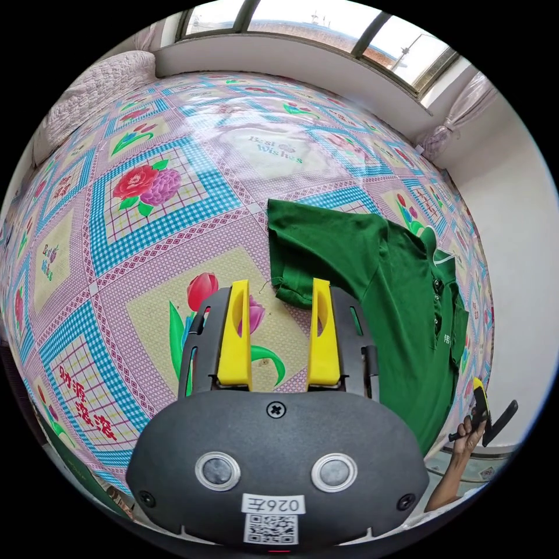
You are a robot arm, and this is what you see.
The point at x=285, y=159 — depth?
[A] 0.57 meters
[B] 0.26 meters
[B]
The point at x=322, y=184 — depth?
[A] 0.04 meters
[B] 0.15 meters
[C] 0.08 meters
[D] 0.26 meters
[D]
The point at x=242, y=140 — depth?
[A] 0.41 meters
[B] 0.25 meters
[B]
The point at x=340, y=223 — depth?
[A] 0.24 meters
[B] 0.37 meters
[A]
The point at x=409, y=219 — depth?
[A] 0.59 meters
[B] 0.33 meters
[B]
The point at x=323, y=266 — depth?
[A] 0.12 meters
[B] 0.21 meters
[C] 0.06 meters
[B]
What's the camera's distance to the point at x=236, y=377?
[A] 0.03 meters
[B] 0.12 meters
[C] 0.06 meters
[C]
